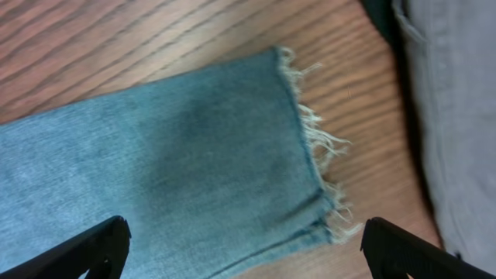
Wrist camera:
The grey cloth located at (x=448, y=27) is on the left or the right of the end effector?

right

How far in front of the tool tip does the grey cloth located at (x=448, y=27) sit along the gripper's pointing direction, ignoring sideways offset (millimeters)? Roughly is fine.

about 78 millimetres

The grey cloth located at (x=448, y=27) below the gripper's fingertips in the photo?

no

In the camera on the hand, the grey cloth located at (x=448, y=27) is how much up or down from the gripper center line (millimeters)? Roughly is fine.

70 millimetres up

